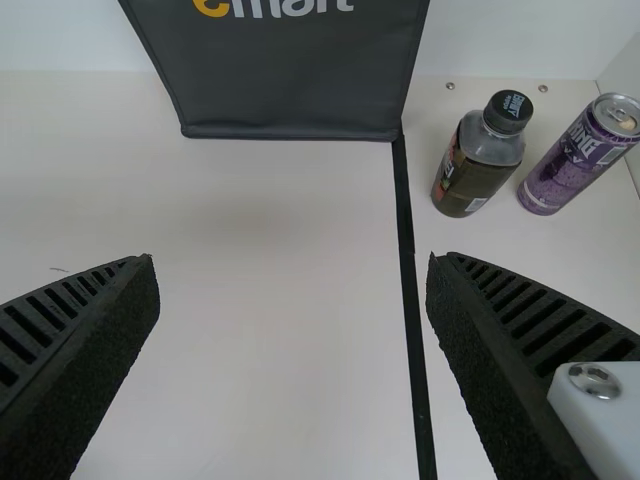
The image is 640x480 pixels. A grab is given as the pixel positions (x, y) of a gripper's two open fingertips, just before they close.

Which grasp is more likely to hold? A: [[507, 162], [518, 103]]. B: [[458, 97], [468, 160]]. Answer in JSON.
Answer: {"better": "A", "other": "slips"}

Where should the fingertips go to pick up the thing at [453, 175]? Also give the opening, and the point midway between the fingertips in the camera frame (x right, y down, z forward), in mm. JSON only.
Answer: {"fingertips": [[461, 101], [532, 151]], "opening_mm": 86, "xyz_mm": [173, -112, 384]}

